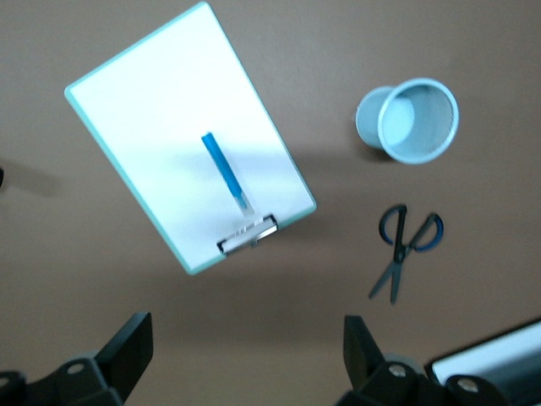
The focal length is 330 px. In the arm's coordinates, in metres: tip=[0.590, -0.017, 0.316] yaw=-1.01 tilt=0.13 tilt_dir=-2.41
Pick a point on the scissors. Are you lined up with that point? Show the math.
Scissors: pixel (402, 249)
Where the gripper would land: (257, 193)
Error right in the image ≈ 0.219 m
Error up in the image ≈ -0.091 m
Image right, in the arm's axes = (cos(yaw), sin(yaw)) = (cos(-1.01), sin(-1.01)) = (0.532, -0.847)
Image up, in the arm's axes = (-sin(yaw), cos(yaw)) = (0.847, 0.532)
Move = error right · image right + error up · image up = 0.219 · (0.532, -0.847) + (-0.091) · (0.847, 0.532) = (0.039, -0.234) m
Goal = tip + move = (0.590, -0.017) + (0.039, -0.234) = (0.629, -0.251) m
Distance to move = √(0.039² + (-0.234)²) = 0.237 m
Lined up (within 0.02 m)? 0.237 ≥ 0.02, so no
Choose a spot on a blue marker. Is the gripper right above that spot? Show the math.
Blue marker: pixel (209, 141)
Where the gripper would land: (257, 193)
Error right in the image ≈ -0.063 m
Error up in the image ≈ 0.075 m
Image right, in the arm's axes = (cos(yaw), sin(yaw)) = (cos(-1.01), sin(-1.01)) = (0.532, -0.847)
Image up, in the arm's axes = (-sin(yaw), cos(yaw)) = (0.847, 0.532)
Move = error right · image right + error up · image up = -0.063 · (0.532, -0.847) + 0.075 · (0.847, 0.532) = (0.030, 0.093) m
Goal = tip + move = (0.590, -0.017) + (0.030, 0.093) = (0.620, 0.076) m
Distance to move = √(0.030² + 0.093²) = 0.098 m
Lined up (within 0.02 m)? 0.098 ≥ 0.02, so no
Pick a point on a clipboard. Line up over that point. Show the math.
Clipboard: pixel (179, 86)
Where the gripper would land: (257, 193)
Error right in the image ≈ -0.100 m
Error up in the image ≈ 0.147 m
Image right, in the arm's axes = (cos(yaw), sin(yaw)) = (cos(-1.01), sin(-1.01)) = (0.532, -0.847)
Image up, in the arm's axes = (-sin(yaw), cos(yaw)) = (0.847, 0.532)
Move = error right · image right + error up · image up = -0.100 · (0.532, -0.847) + 0.147 · (0.847, 0.532) = (0.071, 0.163) m
Goal = tip + move = (0.590, -0.017) + (0.071, 0.163) = (0.661, 0.146) m
Distance to move = √(0.071² + 0.163²) = 0.178 m
Lined up before the move (within 0.02 m)? 0.178 ≥ 0.02, so no
